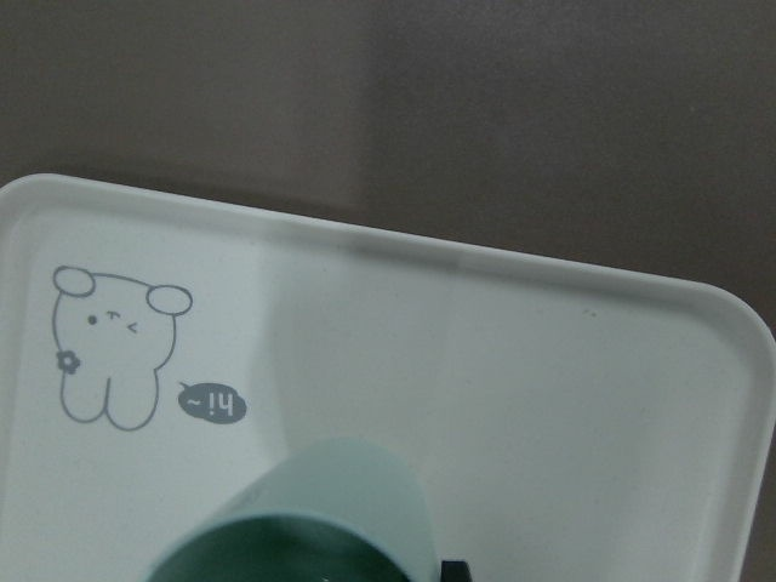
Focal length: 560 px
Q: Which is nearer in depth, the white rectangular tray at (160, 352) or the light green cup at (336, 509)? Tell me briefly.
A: The light green cup, by the look of it.
